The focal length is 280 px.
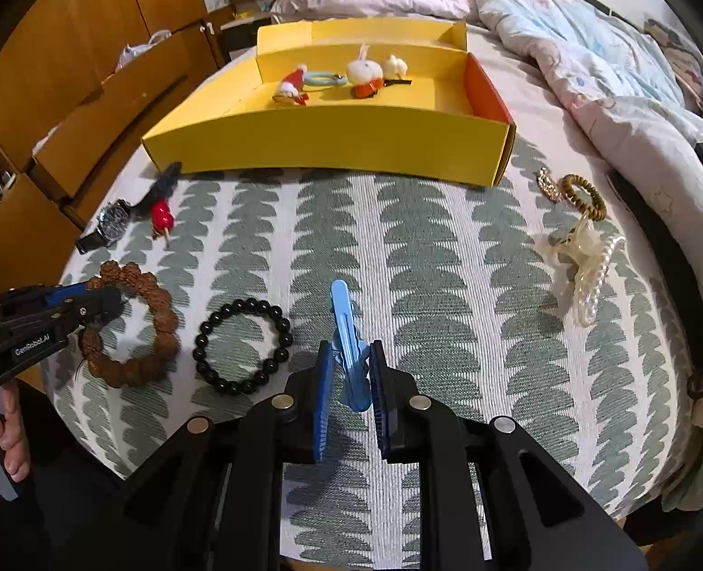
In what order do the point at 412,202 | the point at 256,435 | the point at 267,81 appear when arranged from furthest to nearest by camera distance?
1. the point at 267,81
2. the point at 412,202
3. the point at 256,435

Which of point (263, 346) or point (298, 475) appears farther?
point (263, 346)

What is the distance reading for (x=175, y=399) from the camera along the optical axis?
5.78 inches

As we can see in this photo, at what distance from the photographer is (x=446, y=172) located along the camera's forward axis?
7.05 inches

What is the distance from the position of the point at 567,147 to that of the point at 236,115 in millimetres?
353

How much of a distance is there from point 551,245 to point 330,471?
0.208m

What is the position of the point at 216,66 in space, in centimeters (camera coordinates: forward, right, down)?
(114.4, -81.4, -131.2)

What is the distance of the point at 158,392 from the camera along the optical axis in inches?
5.81

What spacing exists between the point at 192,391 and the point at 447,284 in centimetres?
17.6

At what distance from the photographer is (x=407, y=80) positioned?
280mm

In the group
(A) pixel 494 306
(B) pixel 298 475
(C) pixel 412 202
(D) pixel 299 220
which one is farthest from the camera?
(D) pixel 299 220

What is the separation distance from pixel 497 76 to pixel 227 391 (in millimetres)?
530

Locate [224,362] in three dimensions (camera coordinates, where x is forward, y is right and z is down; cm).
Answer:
(16.2, -8.1, 5.0)

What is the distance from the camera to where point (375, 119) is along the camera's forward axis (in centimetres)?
15.7

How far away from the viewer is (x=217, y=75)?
41.7cm

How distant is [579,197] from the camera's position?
175 mm

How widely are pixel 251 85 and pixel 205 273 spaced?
337mm

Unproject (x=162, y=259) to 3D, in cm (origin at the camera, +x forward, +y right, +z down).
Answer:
(20.4, -16.5, -2.2)

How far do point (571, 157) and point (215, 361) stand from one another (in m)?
0.397

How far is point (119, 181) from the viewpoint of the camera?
0.945 ft

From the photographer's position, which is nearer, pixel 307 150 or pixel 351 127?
pixel 351 127

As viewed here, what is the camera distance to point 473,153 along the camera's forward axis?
158 mm
